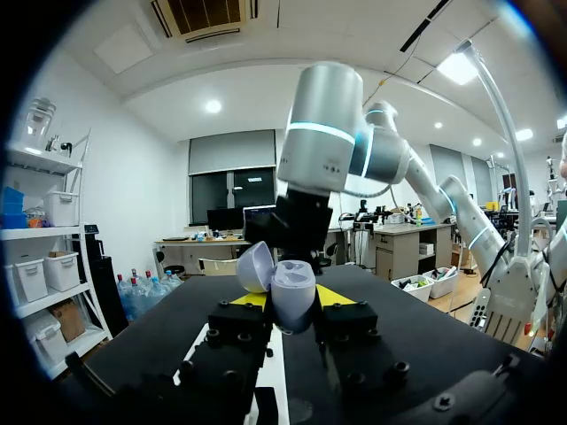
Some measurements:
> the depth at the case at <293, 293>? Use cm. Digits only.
9.3
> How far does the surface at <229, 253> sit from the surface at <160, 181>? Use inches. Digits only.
63.9
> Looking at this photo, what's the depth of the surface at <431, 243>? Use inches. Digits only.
68.1
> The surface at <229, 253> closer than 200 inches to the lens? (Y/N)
Y
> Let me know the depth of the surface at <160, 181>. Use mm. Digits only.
2398
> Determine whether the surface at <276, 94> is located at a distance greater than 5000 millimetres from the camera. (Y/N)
N
